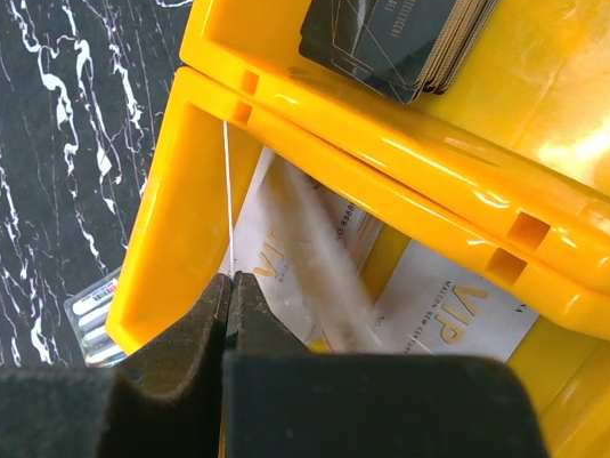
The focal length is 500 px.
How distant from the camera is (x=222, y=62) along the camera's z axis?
15.5 cm

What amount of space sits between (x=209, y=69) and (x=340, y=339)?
0.408 ft

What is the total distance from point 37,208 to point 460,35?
34.4 cm

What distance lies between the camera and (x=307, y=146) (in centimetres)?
14.3

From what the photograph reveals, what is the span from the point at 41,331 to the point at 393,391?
1.450ft

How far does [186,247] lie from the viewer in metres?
0.200

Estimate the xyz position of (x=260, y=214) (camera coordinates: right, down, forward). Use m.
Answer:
(-0.020, -0.007, 0.220)

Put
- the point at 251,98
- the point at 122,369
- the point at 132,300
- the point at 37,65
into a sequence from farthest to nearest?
the point at 37,65, the point at 132,300, the point at 251,98, the point at 122,369

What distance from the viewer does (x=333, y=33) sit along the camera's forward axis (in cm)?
18.7

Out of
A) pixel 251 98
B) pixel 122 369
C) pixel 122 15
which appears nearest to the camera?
pixel 122 369

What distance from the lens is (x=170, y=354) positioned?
0.082 m

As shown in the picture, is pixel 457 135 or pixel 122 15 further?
pixel 122 15

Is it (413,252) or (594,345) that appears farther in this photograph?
(413,252)

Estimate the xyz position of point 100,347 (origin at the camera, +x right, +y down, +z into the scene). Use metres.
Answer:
(-0.142, 0.082, 0.330)

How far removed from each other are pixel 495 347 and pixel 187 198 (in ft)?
0.428

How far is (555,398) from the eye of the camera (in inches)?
7.16

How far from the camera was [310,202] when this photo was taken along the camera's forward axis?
0.701 feet

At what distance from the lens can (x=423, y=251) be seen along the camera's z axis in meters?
0.205

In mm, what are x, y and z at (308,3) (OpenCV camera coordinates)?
(1, -87, 191)

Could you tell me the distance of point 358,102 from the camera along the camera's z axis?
0.517 feet

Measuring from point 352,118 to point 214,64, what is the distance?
53 mm

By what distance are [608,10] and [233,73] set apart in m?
0.121

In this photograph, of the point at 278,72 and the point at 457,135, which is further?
the point at 457,135
